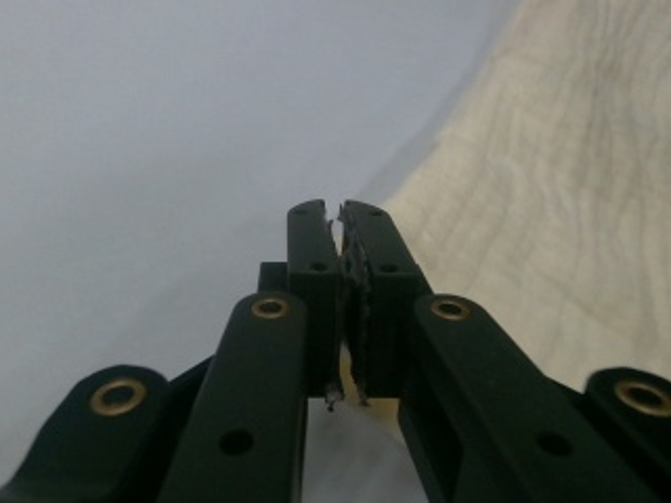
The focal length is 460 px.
Input: I'm trying to figure out if the spot at pixel (166, 336) or the spot at pixel (84, 80) is closer to the camera. Which? Reply in plain English.
Output: Of the spot at pixel (166, 336) and the spot at pixel (84, 80), the camera is closer to the spot at pixel (166, 336).
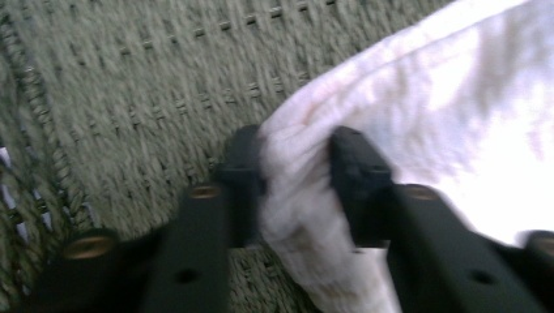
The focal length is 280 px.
Input: I'm trying to figure out if the spot at pixel (273, 232) or the spot at pixel (373, 202) is closer to the camera. Which? Reply in plain English.
Output: Of the spot at pixel (273, 232) and the spot at pixel (373, 202), the camera is closer to the spot at pixel (373, 202).
